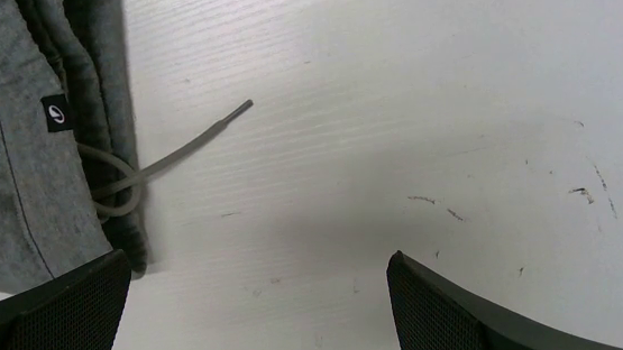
**how much left or right till im lined up with the grey fabric at <7, 221>**
16.1 cm left

**Please say if the small black tag is on the left or right of the tool.**
left

**How far do I need to slide sideways to line up with the thin drawstring?**
7.8 cm left

**how far ahead of the gripper tips is the thin drawstring along its axis**
9.7 cm

**Distance the end effector must still advance to draw level with the small black tag?**
10.9 cm

